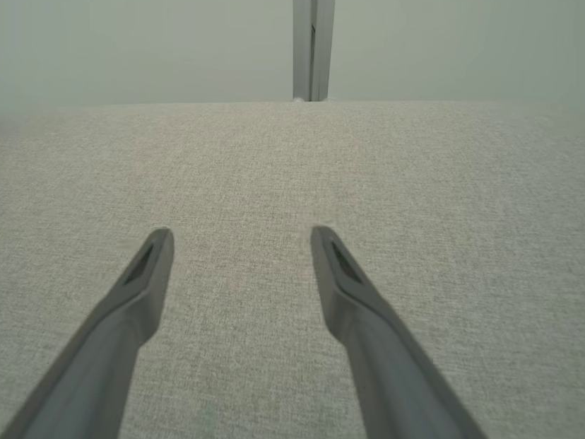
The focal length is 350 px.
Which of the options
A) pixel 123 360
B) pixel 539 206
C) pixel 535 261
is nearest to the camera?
pixel 123 360

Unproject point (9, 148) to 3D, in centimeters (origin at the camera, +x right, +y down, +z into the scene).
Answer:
(-29.3, -7.4, 31.5)

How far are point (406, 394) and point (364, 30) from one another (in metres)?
0.724

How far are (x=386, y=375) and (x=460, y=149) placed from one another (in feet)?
0.920

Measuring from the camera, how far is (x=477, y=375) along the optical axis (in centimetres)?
16.6

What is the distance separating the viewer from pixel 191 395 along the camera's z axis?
151mm

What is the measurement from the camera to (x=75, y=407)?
54mm

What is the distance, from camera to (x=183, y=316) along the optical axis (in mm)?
178

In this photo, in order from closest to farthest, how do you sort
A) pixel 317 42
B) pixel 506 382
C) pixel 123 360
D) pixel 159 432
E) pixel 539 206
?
pixel 123 360
pixel 159 432
pixel 506 382
pixel 539 206
pixel 317 42

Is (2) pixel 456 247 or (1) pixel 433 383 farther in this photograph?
(2) pixel 456 247

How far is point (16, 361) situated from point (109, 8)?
2.469 ft

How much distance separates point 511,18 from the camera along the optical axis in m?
0.641

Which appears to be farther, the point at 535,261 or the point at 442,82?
the point at 442,82

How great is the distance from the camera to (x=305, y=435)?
0.145 metres

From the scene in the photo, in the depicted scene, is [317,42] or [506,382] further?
[317,42]

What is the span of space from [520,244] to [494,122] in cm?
17.6

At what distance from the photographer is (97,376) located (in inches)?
2.34

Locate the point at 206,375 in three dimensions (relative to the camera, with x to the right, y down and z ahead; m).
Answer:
(-0.039, 0.072, 0.158)

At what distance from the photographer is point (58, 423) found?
0.050 meters

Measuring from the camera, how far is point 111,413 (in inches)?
2.38

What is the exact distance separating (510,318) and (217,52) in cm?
70.1

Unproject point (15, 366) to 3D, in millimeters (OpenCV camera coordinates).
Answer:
(-138, 75, 154)

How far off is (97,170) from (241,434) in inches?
9.48
